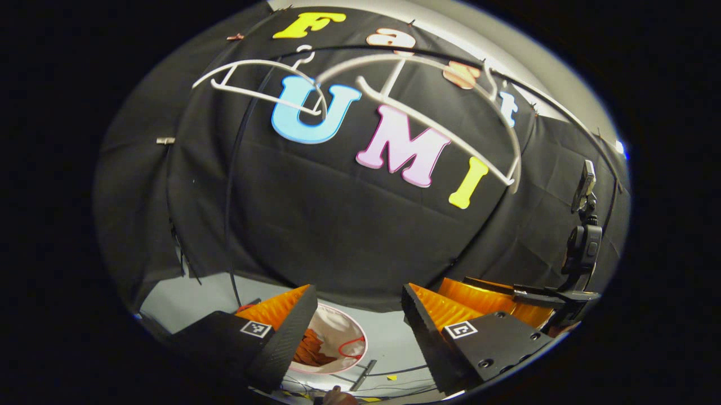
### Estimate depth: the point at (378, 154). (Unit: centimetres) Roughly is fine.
65

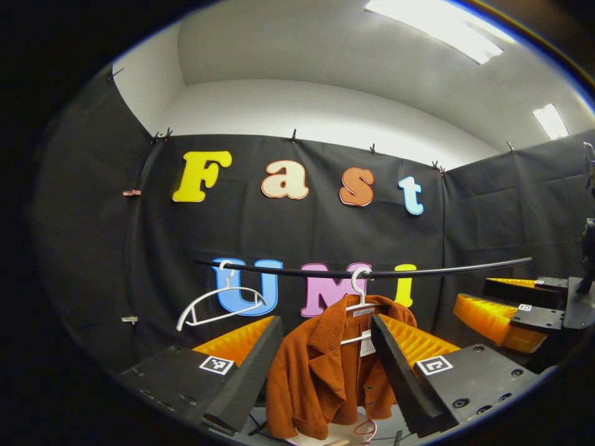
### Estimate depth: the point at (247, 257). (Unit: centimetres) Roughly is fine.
85

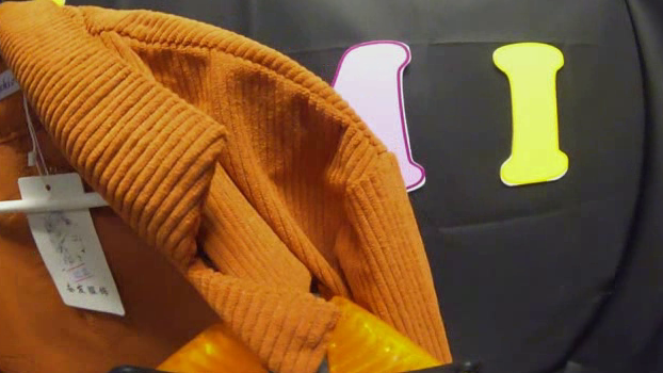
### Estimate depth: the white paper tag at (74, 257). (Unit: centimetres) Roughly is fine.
15

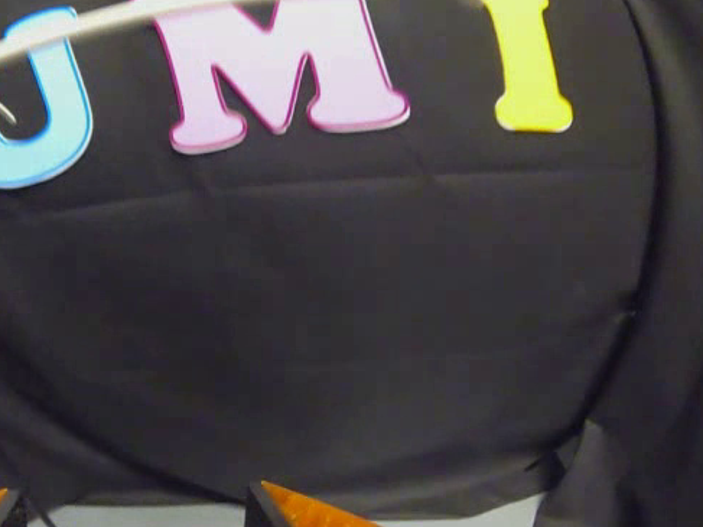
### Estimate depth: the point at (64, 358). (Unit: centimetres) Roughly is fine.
71

